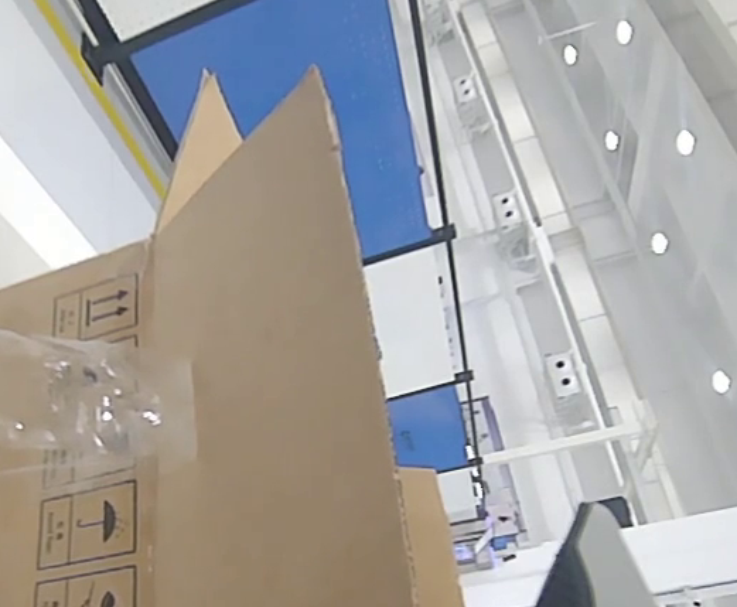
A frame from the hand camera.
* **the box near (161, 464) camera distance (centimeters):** 25.9
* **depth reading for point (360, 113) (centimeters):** 299.0
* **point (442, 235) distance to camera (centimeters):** 354.2
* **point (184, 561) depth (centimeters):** 22.9
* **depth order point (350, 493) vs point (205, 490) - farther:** point (205, 490)
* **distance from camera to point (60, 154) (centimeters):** 207.5
